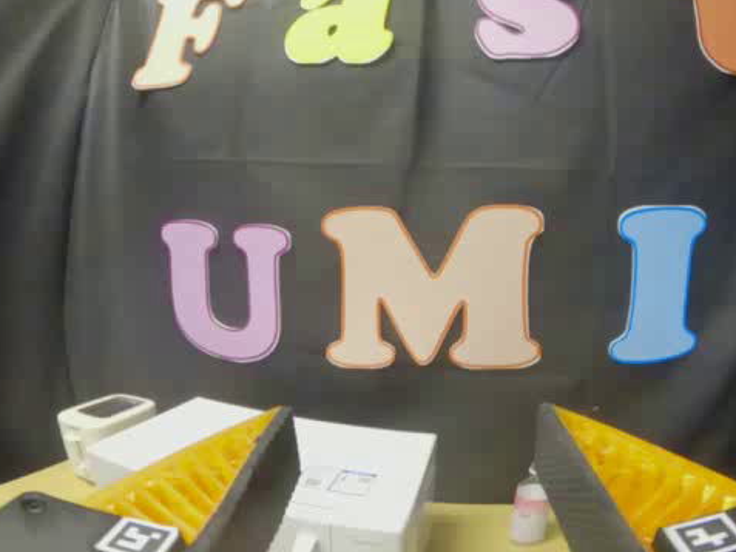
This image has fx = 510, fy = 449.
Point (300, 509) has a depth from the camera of 508 millimeters.
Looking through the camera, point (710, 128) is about 647 millimeters away.
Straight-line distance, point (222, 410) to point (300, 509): 324 millimeters.
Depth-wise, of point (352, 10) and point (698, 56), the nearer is point (698, 56).
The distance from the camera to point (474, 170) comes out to 775 millimeters.
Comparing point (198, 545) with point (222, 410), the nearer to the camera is point (198, 545).
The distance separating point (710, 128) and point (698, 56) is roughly 155 millimeters.
